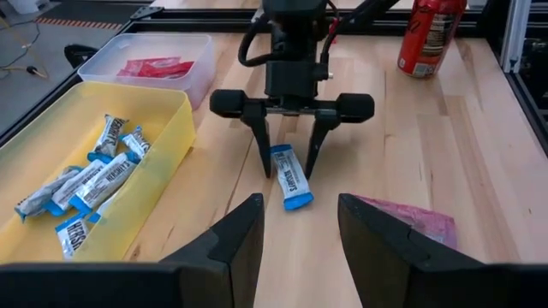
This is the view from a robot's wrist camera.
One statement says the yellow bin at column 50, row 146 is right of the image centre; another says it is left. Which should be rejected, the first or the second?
the first
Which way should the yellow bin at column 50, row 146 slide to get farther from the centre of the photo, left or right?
left
